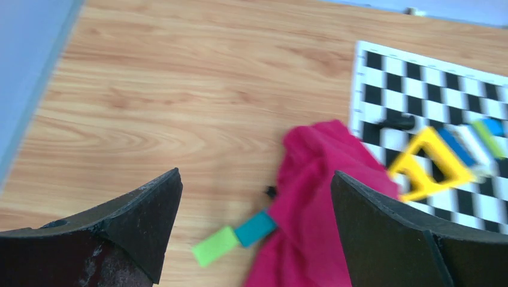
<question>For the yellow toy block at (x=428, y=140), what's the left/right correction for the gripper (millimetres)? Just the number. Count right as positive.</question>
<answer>249</answer>
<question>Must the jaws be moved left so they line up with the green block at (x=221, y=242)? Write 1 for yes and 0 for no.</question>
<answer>1</answer>
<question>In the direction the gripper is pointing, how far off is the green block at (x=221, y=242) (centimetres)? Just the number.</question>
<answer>2</answer>
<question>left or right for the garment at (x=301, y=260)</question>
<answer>right</answer>
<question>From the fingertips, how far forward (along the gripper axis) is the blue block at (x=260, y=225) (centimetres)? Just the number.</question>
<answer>4</answer>
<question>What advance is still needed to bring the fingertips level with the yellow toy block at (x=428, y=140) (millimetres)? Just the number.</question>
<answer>163</answer>
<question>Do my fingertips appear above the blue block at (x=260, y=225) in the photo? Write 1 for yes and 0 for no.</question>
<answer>1</answer>
